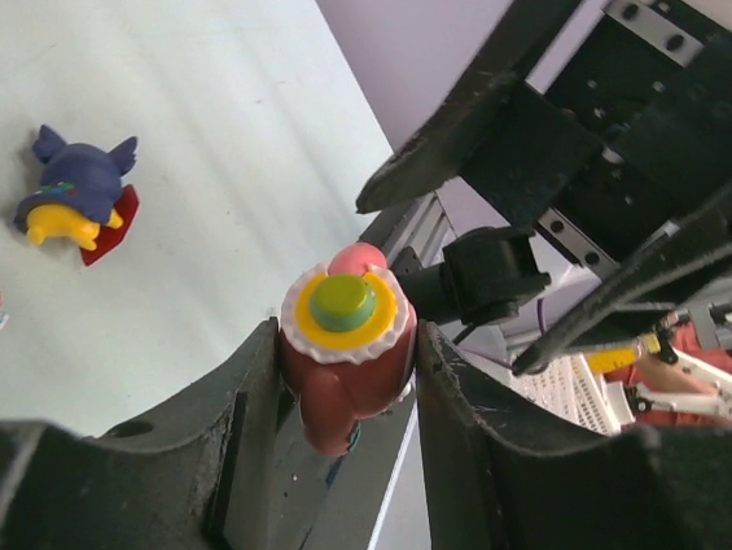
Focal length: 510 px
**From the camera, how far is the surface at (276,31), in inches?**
Around 21.0 in.

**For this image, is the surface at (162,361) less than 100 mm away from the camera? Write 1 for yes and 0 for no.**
0

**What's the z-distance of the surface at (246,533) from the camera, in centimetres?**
Around 8.8 cm.

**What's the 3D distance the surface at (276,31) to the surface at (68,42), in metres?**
Around 0.281 m.

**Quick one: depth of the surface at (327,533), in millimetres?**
Around 340 mm.

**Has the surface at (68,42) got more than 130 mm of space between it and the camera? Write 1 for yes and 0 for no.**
1

